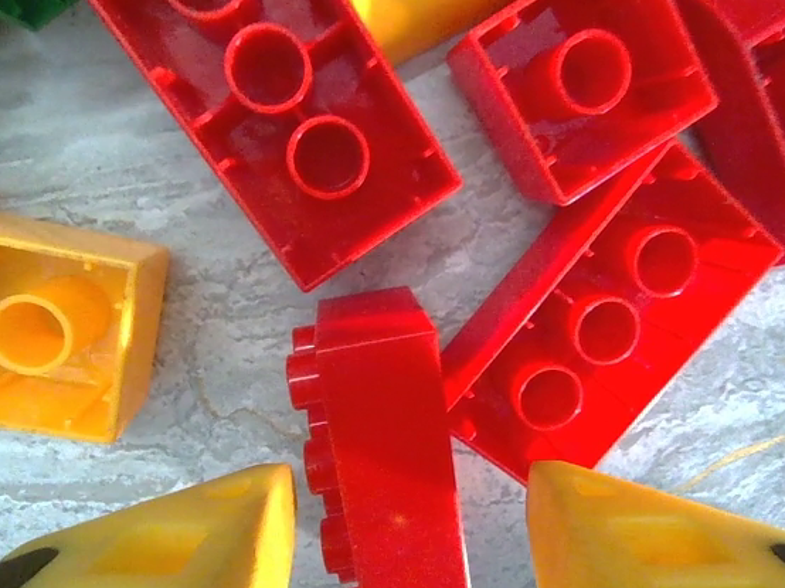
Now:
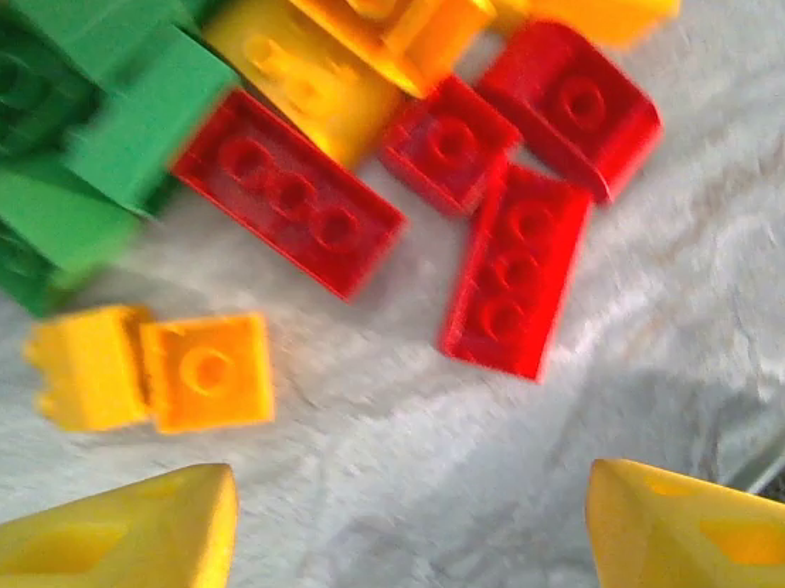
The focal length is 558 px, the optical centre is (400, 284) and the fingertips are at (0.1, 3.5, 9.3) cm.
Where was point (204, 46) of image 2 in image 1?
out of view
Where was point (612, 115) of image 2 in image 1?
out of view
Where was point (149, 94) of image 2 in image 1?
out of view
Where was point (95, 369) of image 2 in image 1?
out of view
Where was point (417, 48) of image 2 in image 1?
out of view
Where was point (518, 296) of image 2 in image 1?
[588, 365]
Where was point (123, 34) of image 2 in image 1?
out of view
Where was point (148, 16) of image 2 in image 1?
out of view
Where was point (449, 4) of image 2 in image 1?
out of view
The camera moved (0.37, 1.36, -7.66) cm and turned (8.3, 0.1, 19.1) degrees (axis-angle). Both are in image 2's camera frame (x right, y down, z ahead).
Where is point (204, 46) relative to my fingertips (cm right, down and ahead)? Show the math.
Match in image 1: out of view, so can't triangulate
Depth ≈ 16.7 cm
Right of the camera = (x − centre x) × depth / focal length = (204 − 400) × 16.7 / 558 = -5.9 cm
Down from the camera = (y − centre y) × depth / focal length = (46 − 284) × 16.7 / 558 = -7.1 cm
Offset = (right, down, depth) − fingertips = (-5.9, -7.1, 16.7) − (0.1, 3.5, 9.3) = (-6.0, -10.6, 7.4) cm
Between the fingers? no
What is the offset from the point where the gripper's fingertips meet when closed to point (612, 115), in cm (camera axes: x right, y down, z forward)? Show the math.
Match in image 1: out of view, so can't triangulate
Depth ≈ 18.0 cm
Right of the camera = (x − centre x) × depth / focal length = (612 − 400) × 18.0 / 558 = 6.8 cm
Down from the camera = (y − centre y) × depth / focal length = (115 − 284) × 18.0 / 558 = -5.5 cm
Offset = (right, down, depth) − fingertips = (6.8, -5.5, 18.0) − (0.1, 3.5, 9.3) = (6.7, -9.0, 8.7) cm
Between the fingers? no
